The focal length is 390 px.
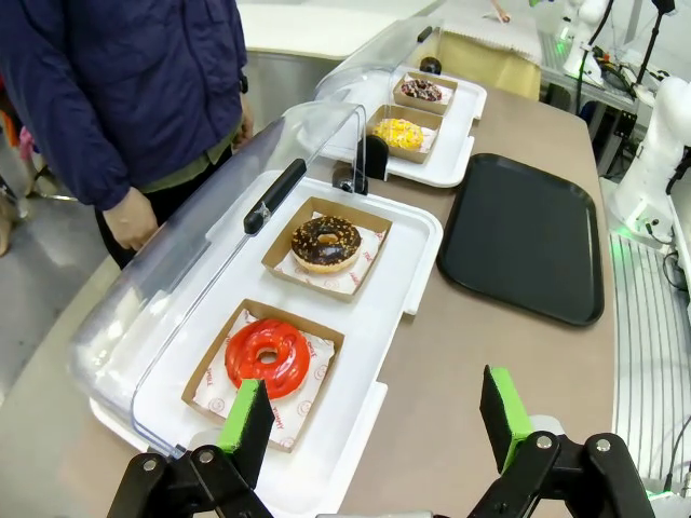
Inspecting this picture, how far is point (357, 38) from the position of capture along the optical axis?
1148 mm

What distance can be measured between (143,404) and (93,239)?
5.664 ft

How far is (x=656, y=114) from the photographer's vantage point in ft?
2.111

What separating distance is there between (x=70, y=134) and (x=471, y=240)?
622 mm

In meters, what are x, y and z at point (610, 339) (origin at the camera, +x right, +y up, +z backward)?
(0.378, -0.106, -0.463)

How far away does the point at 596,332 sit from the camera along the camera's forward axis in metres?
0.470

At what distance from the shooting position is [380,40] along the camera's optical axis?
632 mm

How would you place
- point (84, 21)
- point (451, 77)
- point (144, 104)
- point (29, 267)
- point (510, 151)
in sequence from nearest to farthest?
point (84, 21) < point (144, 104) < point (510, 151) < point (451, 77) < point (29, 267)

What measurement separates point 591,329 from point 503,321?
142 millimetres

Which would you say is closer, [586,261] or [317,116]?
[317,116]

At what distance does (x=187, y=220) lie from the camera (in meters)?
0.318

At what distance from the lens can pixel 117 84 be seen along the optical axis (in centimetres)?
48.7

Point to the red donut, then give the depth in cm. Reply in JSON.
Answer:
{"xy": [268, 356], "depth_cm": 42.5}

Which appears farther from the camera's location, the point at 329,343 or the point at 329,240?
the point at 329,240

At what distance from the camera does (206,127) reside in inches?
26.17

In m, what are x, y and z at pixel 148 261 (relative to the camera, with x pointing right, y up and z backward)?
(-0.160, 0.003, -0.291)

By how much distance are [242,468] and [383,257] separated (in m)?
0.445

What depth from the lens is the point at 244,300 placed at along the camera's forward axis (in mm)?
448
